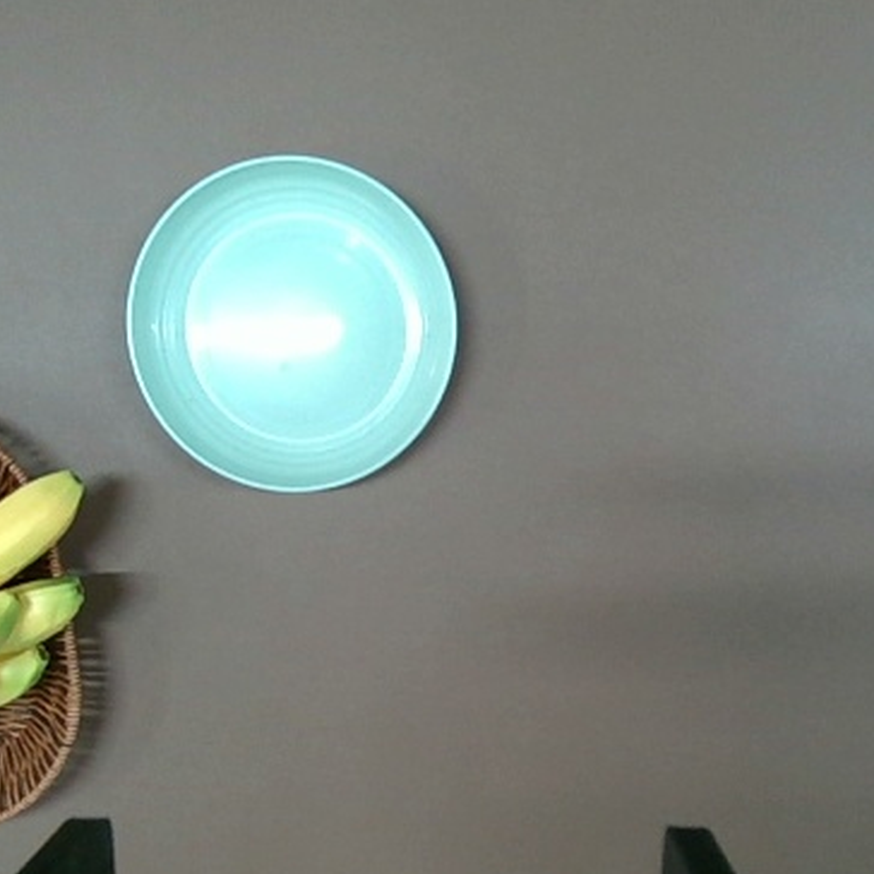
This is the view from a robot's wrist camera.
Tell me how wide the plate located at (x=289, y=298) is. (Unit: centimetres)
Roughly 19.7 cm.
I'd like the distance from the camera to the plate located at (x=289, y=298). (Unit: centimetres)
Roughly 57.3 cm.
